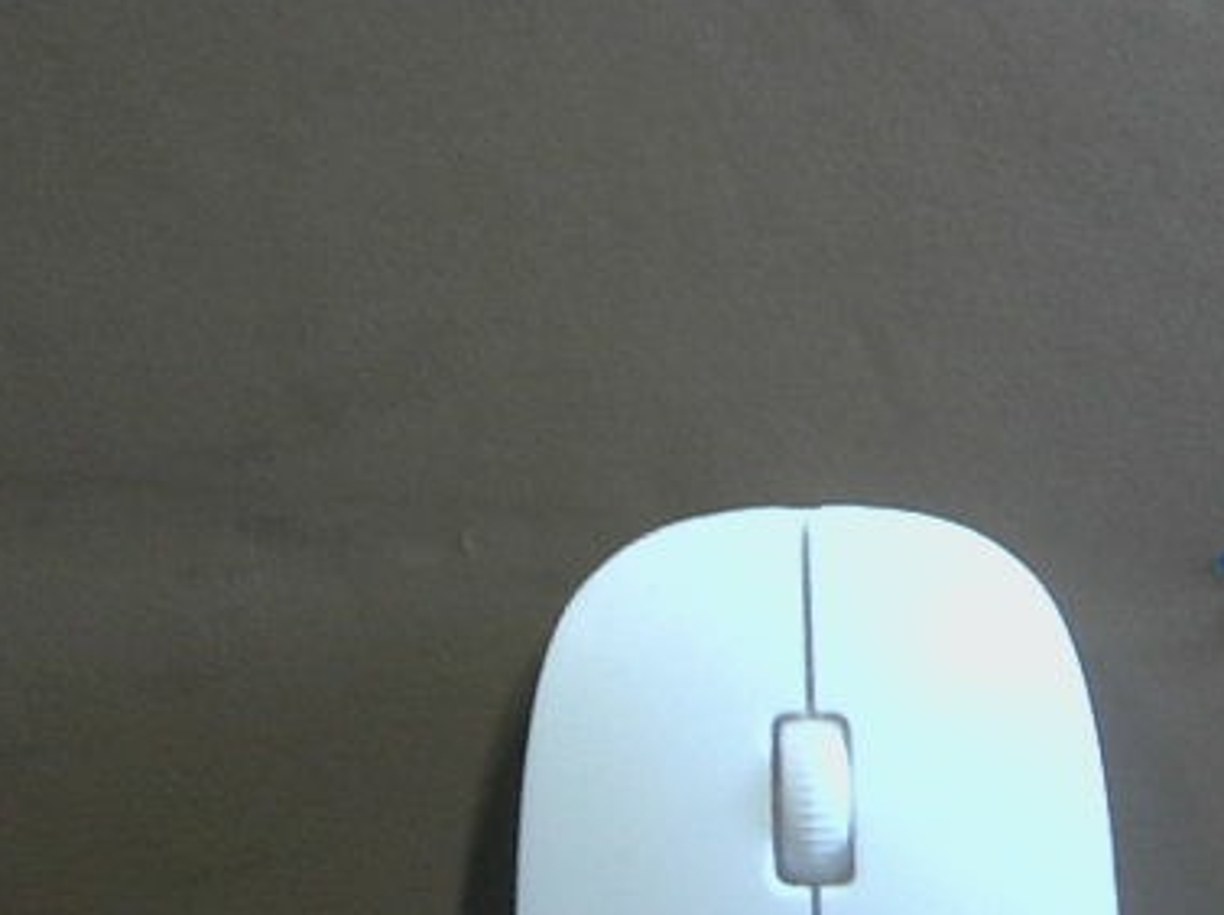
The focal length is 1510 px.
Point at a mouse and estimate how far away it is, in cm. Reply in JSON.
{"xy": [819, 884], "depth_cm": 14.0}
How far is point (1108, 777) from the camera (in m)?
0.161
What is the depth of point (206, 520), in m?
0.167
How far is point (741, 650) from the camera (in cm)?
14.7
